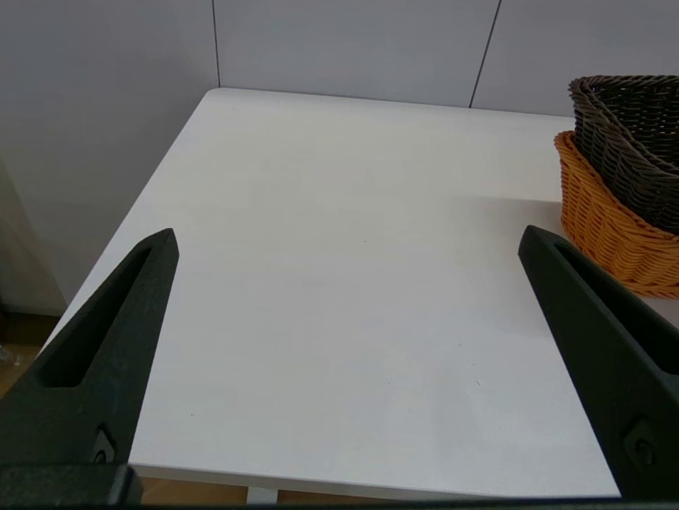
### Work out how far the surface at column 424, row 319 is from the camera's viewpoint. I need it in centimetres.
38.6 cm

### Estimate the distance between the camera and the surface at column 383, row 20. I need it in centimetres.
64.3 cm

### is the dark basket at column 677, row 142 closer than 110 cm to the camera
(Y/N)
Y

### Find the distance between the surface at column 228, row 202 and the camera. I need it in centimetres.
48.3 cm

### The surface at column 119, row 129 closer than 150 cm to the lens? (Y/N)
Y

